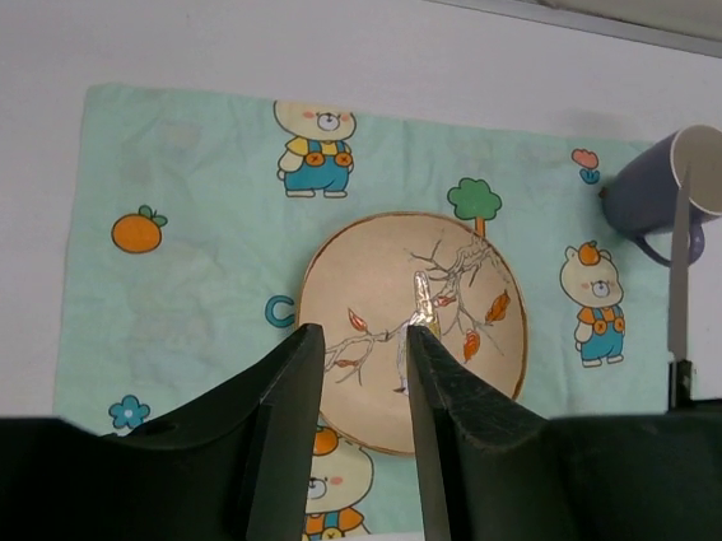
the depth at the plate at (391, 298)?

413 mm

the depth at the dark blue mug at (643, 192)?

427 mm

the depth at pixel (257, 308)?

396 mm

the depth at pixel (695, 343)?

476 mm

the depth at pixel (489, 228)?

452 mm

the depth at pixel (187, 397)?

373 mm

